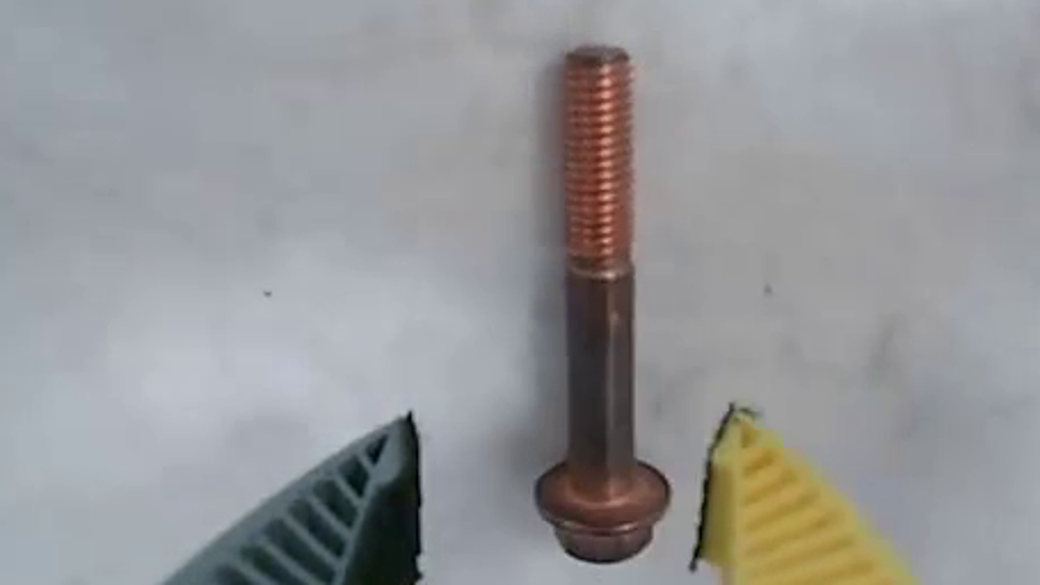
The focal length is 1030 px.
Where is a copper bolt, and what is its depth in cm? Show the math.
Position in the image: (600, 309)
Endpoints: (603, 49), (603, 561)
Size in pixels = 561 - 49 = 512 px
Real size: about 7.8 cm
Distance = focal length * real size / size in pixels = 1030 * 7.8 / 512 = 15.7 cm
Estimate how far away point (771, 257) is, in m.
0.157
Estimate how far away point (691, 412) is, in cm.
16.6
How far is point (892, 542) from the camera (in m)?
0.177
